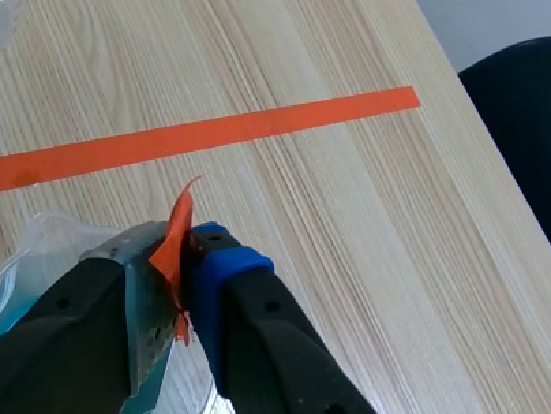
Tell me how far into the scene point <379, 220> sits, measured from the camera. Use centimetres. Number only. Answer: 39.1
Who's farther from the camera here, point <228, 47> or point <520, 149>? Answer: point <520, 149>
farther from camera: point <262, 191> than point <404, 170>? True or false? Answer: False.
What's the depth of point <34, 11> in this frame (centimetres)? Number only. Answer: 32.9
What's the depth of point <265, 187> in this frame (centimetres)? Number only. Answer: 35.7
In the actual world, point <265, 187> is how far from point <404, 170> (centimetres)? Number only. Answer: 12.6
